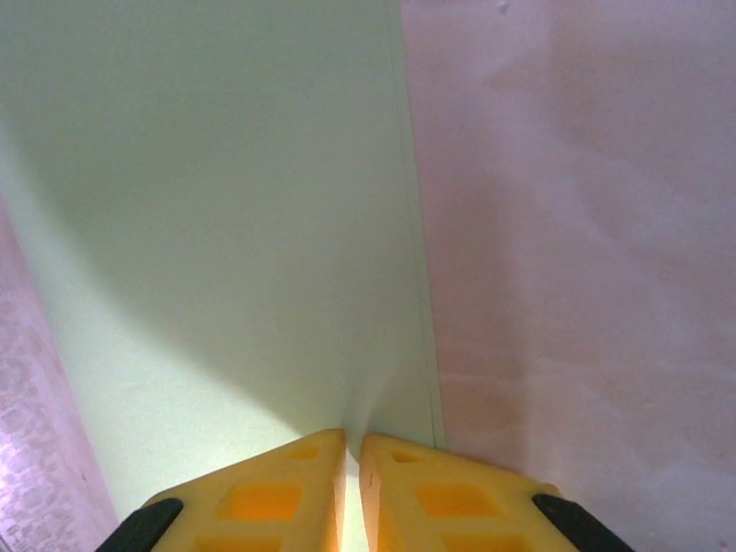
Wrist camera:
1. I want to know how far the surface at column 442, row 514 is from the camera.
0.065 m
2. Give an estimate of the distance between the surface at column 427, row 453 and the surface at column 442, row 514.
0.014 m
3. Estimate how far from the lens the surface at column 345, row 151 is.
0.072 m
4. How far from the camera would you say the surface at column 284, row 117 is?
0.076 m
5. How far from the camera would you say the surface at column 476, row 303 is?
0.067 m
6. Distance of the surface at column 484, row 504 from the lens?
0.067 m
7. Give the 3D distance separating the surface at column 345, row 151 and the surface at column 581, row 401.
0.051 m
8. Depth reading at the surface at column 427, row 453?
0.078 m
